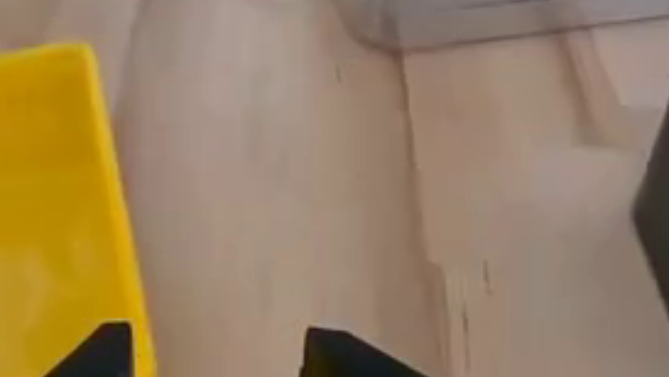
Roughly how far is the spot at (x=356, y=375) from the spot at (x=525, y=336) in the actual scene?

23 cm.

which one closer to camera, the spot at (x=62, y=211) or the spot at (x=265, y=6)?

The spot at (x=62, y=211).

Compute the depth of the spot at (x=170, y=351) in camera coordinates.

29 cm.

What's the camera depth reading for the spot at (x=525, y=336)?

30 cm.

